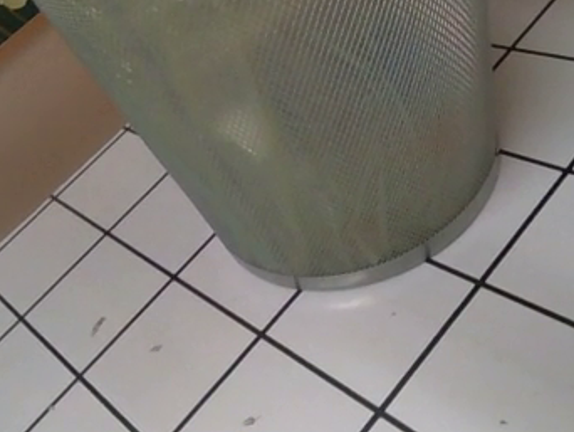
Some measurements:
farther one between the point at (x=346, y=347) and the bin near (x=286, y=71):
point at (x=346, y=347)
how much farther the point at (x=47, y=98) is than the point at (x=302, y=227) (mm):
286
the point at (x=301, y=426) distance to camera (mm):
378
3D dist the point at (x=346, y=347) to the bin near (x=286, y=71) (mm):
178
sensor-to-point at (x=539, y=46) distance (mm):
525
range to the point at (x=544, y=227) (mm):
412
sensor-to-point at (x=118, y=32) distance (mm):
303
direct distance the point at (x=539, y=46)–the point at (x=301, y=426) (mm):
344
